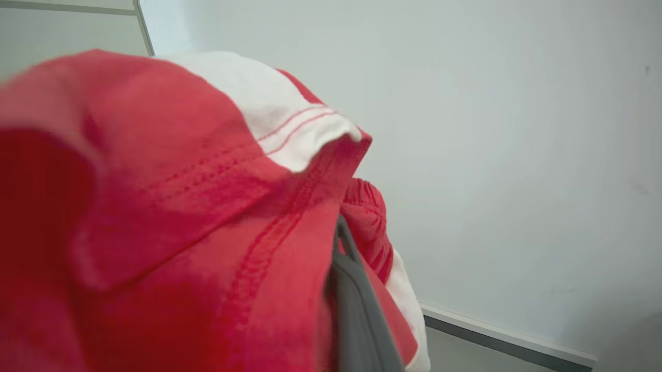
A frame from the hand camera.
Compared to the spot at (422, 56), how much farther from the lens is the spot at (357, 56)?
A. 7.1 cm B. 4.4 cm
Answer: A
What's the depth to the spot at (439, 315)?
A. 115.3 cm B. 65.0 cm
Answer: B
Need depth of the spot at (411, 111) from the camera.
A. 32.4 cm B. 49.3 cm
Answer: B
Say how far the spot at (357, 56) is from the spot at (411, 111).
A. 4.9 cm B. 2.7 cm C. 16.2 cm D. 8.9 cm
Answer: C
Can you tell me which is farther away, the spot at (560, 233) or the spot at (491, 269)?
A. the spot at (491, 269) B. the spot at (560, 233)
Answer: A
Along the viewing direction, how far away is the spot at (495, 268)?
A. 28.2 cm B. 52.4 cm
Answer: B
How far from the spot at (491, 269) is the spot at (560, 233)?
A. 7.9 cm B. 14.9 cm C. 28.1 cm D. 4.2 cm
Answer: B
